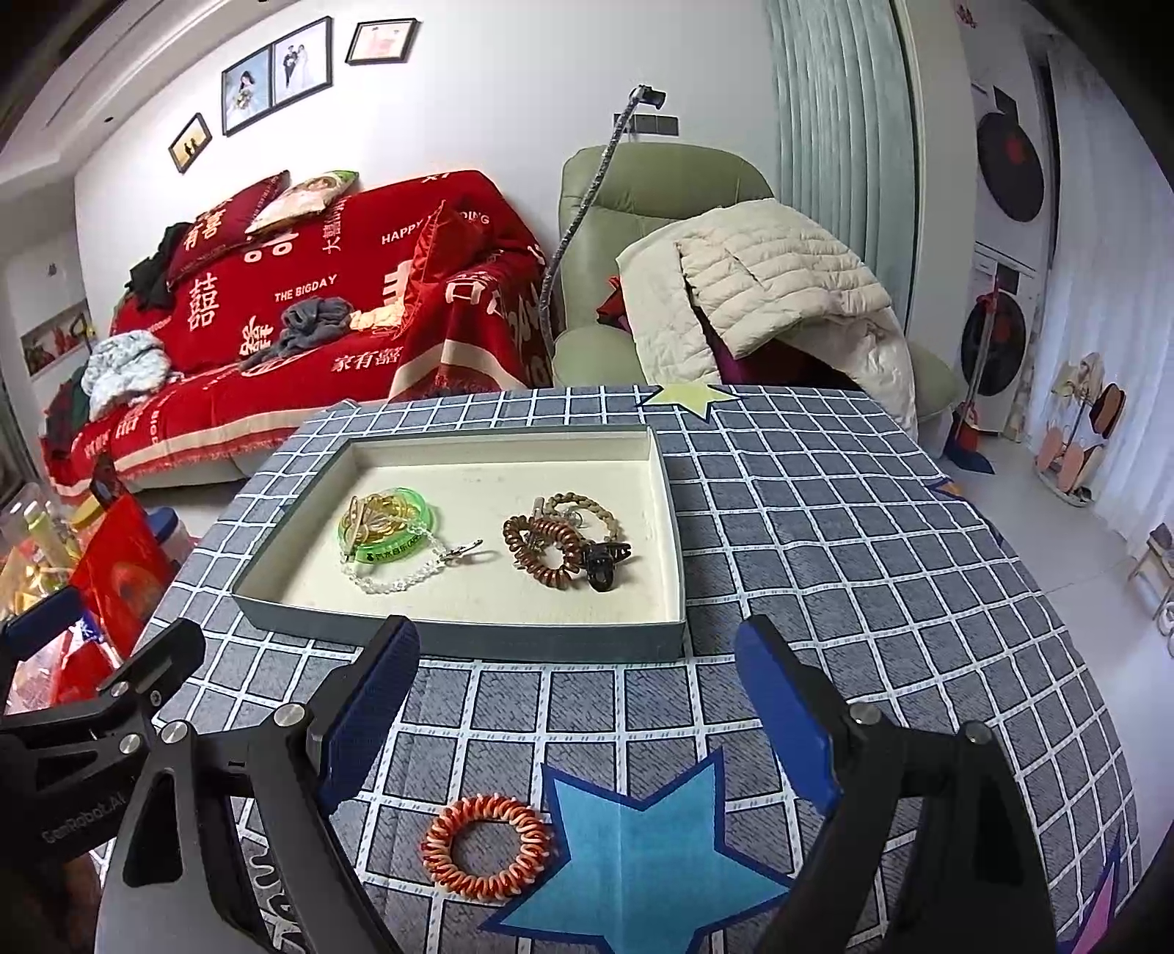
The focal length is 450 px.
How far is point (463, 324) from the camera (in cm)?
92.3
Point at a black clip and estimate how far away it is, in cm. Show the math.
Pixel: (601, 558)
Edges: (606, 542), (606, 591)
Span in the image = 591 - 542 = 49 px
Real span ≈ 3.0 cm
Distance from the camera = focal length * real span / span in the image = 450 * 3.0 / 49 = 27.6 cm
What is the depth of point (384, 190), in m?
1.299
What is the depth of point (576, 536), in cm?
28.4
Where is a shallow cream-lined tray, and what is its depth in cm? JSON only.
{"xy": [478, 607], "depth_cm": 26.8}
